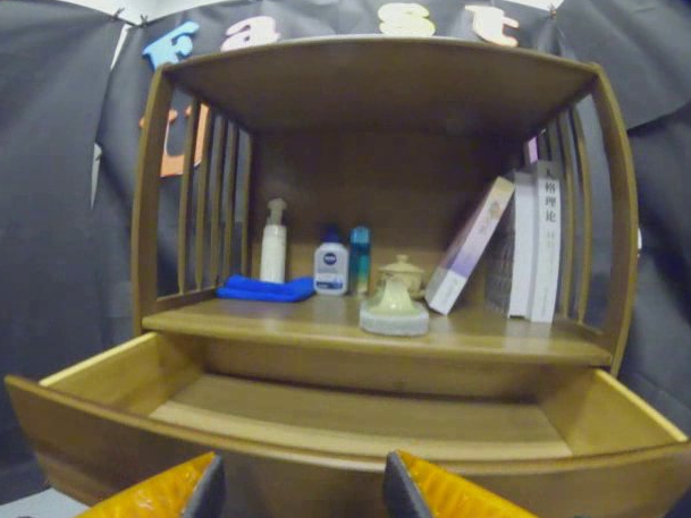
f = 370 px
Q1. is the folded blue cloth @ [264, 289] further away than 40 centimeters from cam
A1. yes

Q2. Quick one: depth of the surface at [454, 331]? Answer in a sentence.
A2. The distance between the lens and the surface at [454, 331] is 40.0 centimeters.

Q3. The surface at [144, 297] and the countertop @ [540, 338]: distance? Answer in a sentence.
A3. Between the surface at [144, 297] and the countertop @ [540, 338], the distance is 47.4 centimeters.

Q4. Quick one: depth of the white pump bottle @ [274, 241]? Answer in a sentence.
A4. The distance from the camera to the white pump bottle @ [274, 241] is 67.0 centimeters.

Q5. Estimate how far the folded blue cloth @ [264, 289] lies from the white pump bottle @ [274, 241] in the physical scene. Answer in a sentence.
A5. The direct distance between the white pump bottle @ [274, 241] and the folded blue cloth @ [264, 289] works out to 13.8 centimeters.

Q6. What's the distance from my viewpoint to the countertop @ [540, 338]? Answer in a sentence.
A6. The camera is separated from the countertop @ [540, 338] by 37.6 centimeters.

